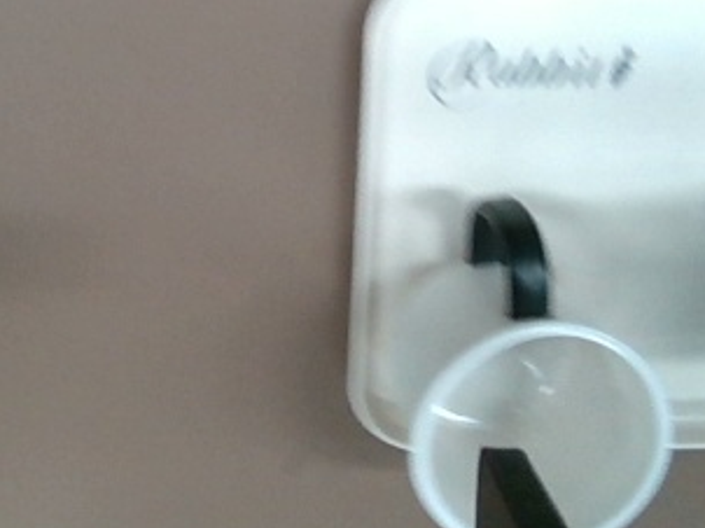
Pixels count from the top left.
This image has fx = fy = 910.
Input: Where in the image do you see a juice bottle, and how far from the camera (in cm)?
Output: can't see any juice bottle
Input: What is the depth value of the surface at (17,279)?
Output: 38.8cm
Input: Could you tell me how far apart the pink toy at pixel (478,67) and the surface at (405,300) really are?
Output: no pink toy in this image
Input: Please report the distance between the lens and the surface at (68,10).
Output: 35.3cm
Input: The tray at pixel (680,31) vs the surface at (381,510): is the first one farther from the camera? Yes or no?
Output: no
